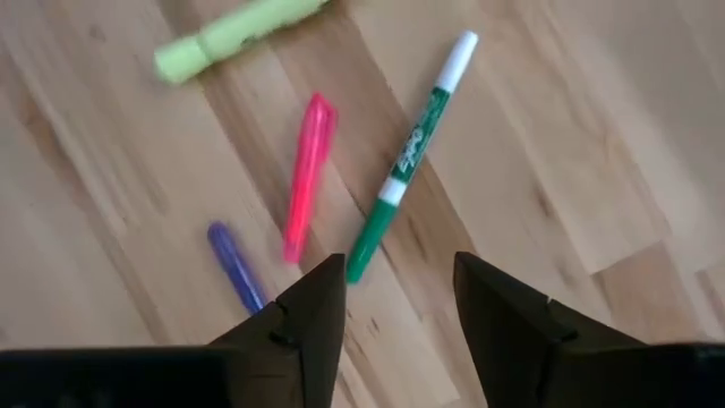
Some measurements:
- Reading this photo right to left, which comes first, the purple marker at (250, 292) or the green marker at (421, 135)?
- the green marker
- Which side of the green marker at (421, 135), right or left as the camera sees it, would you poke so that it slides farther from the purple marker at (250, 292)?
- left
